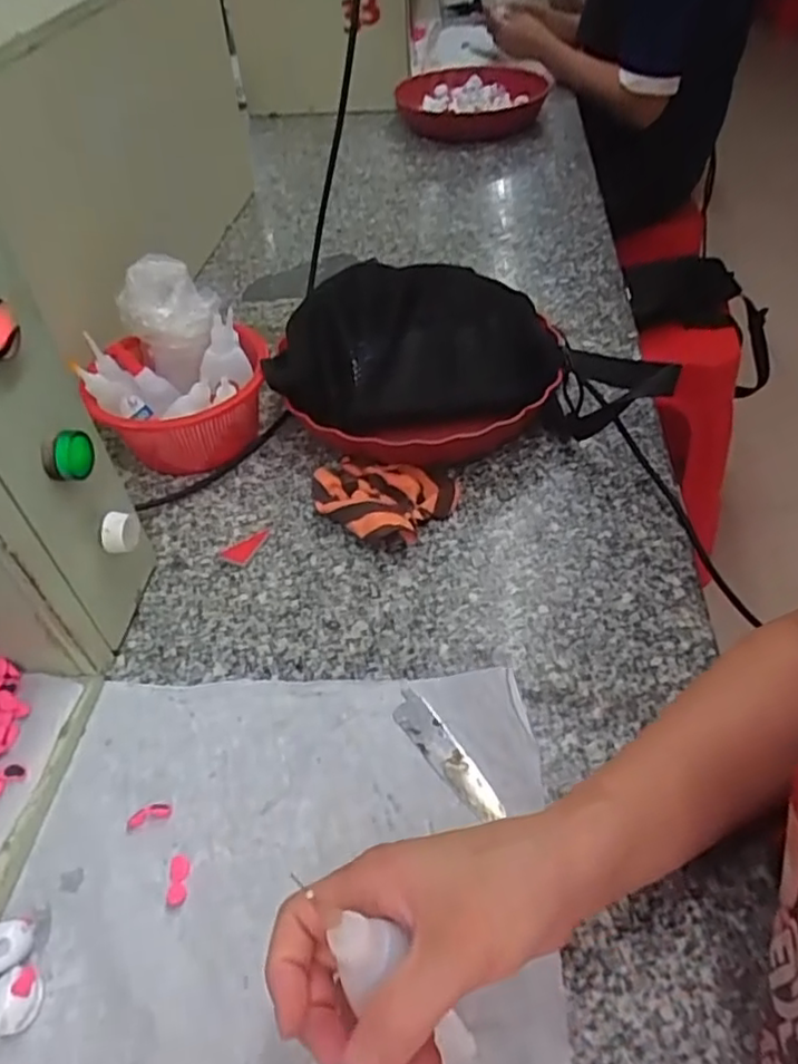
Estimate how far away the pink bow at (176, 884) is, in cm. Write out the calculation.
Endpoints: (181, 853), (175, 908)
Real span ~ 2.9 cm
Span in pixels = sqrt((181 - 175)**2 + (908 - 853)**2) = 55 px
Focal length ~ 700 px
Depth = focal length * real span / span in pixels = 700 * 2.9 / 55 = 36.9 cm
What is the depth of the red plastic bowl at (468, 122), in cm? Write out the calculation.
Endpoints: (396, 108), (549, 91)
Real span ~ 24.8 cm
Span in pixels = sqrt((549 - 396)**2 + (108 - 91)**2) = 154 px
Depth = focal length * real span / span in pixels = 700 * 24.8 / 154 = 112.7 cm
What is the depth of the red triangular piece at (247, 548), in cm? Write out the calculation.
Endpoints: (221, 558), (268, 533)
Real span ~ 4.1 cm
Span in pixels = sqrt((268 - 221)**2 + (558 - 533)**2) = 53 px
Depth = focal length * real span / span in pixels = 700 * 4.1 / 53 = 54.2 cm
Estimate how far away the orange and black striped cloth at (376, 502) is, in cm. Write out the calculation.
Endpoints: (311, 489), (457, 506)
Real span ~ 11.2 cm
Span in pixels = sqrt((457 - 311)**2 + (506 - 489)**2) = 147 px
Depth = focal length * real span / span in pixels = 700 * 11.2 / 147 = 53.3 cm
